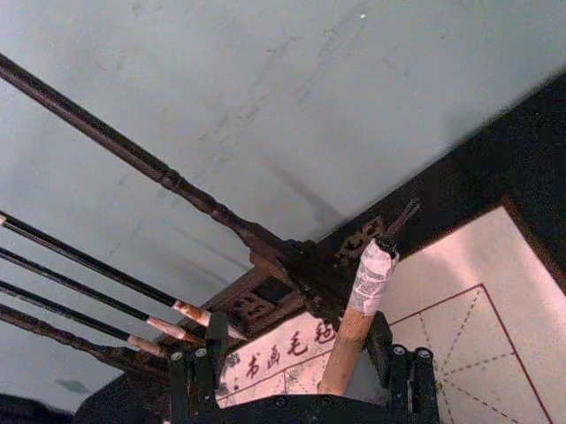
What's the distance to pixel (361, 138) from the camera position?
34.0 cm

Along the viewing direction, how far away is pixel (561, 133)?
26.3 cm

what is distance between pixel (561, 133) and pixel (72, 233)
51.6 cm

Q: distance between pixel (462, 370) and pixel (405, 89)?
22.7 cm

